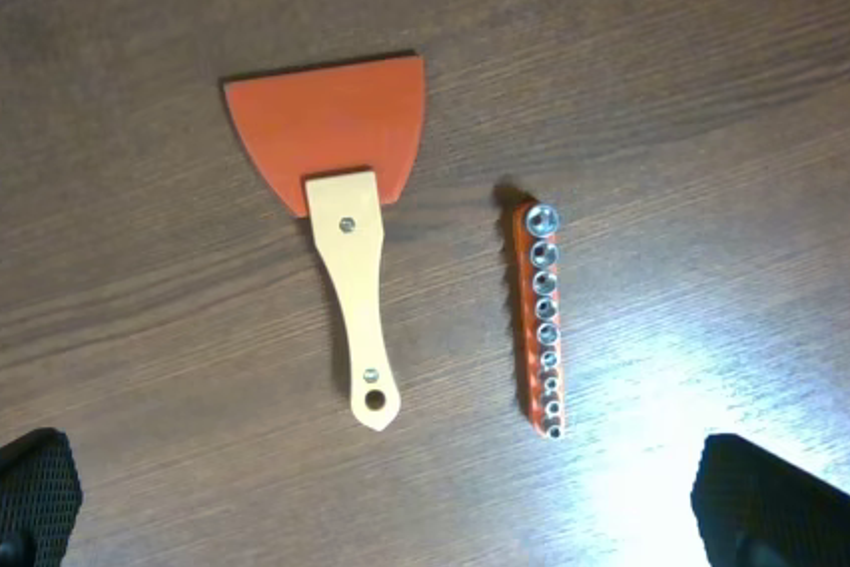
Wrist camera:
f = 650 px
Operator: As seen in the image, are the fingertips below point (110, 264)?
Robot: Yes
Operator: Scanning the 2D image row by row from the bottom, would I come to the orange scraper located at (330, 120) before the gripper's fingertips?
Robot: No
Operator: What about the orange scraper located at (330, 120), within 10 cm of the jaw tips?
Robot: No
